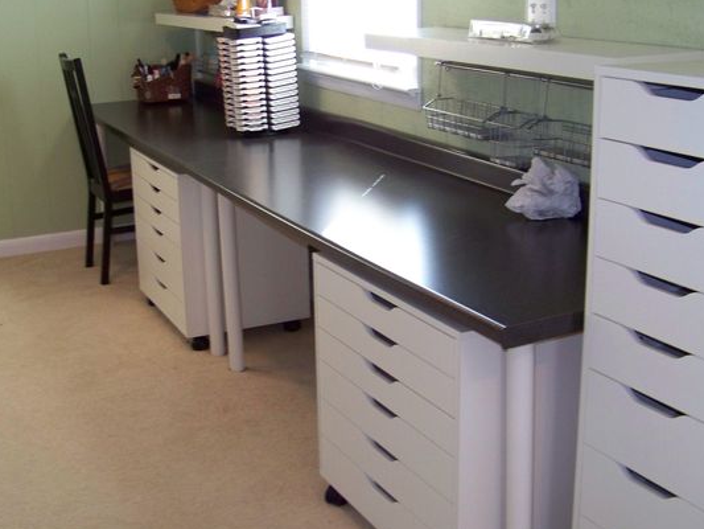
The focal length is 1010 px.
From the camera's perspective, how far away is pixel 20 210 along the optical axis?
16.9 feet

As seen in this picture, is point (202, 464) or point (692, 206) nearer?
point (692, 206)

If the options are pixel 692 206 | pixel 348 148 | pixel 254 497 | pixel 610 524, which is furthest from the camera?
pixel 348 148

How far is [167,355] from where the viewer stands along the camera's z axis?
3.89m

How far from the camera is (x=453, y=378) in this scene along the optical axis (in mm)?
2090

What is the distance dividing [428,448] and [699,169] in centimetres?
90

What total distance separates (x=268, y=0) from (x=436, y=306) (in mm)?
2477

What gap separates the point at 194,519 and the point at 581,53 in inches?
62.3

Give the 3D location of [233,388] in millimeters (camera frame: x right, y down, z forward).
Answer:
(-421, 437, 3580)

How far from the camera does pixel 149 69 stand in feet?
16.3

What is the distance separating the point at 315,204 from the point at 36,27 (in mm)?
2748

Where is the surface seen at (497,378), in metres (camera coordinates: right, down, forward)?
(0.30, 0.24, 2.11)

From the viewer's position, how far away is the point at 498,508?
2.21 m

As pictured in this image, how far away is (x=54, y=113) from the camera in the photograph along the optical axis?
16.8ft

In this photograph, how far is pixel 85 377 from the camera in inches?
146

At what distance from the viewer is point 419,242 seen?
245 cm

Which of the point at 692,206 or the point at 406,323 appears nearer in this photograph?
the point at 692,206

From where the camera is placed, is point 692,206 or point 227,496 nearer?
point 692,206

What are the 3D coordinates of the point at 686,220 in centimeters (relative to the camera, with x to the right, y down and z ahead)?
(56, -7, 170)

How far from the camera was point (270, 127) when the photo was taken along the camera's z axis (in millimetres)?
4011

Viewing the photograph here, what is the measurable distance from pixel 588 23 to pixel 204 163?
4.86 feet

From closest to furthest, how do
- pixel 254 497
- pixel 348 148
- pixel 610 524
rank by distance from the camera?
pixel 610 524 < pixel 254 497 < pixel 348 148

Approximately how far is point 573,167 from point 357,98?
1.32 meters
